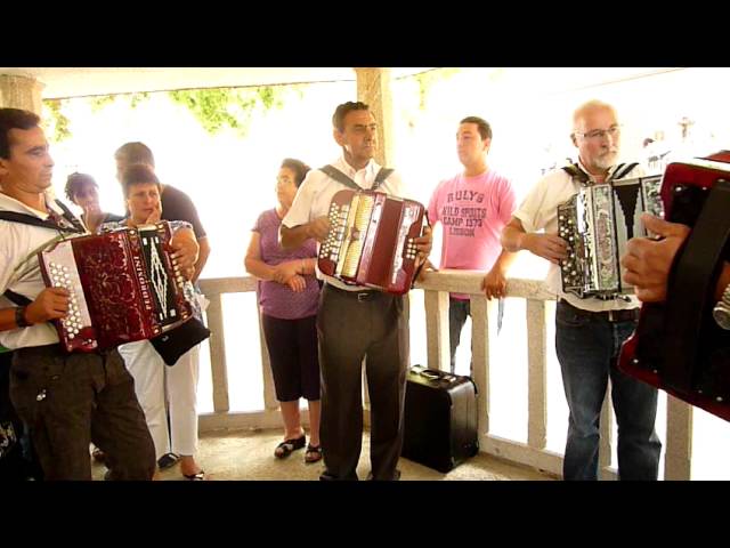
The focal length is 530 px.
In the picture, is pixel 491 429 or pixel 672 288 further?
pixel 491 429

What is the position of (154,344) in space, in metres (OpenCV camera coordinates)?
(-1.03, 0.34, 2.59)

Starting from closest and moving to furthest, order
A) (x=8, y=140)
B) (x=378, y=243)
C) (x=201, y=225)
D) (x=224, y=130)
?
(x=8, y=140) → (x=378, y=243) → (x=201, y=225) → (x=224, y=130)

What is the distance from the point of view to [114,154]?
2.99 meters

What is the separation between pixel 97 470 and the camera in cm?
315

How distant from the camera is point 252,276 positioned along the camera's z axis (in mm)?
3387

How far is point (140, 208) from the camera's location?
8.80 ft

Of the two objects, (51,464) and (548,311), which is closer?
(51,464)

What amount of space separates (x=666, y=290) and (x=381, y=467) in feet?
6.38

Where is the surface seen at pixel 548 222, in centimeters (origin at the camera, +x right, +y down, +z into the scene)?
(86, -24, 247)

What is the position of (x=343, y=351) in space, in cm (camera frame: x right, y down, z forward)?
(-11, 39, 268)

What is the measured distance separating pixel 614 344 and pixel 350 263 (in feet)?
4.04

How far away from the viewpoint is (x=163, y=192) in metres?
2.96

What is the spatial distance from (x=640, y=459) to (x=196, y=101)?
286 inches

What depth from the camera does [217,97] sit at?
25.0 feet

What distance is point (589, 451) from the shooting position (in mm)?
2355

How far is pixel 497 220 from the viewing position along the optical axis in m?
3.52

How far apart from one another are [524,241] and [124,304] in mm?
1730

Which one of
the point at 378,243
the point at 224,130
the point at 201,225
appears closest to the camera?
the point at 378,243

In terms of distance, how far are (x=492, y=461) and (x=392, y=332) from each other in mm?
1036

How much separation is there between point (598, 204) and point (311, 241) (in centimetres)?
170

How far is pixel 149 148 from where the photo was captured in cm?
303

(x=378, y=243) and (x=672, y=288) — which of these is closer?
(x=672, y=288)
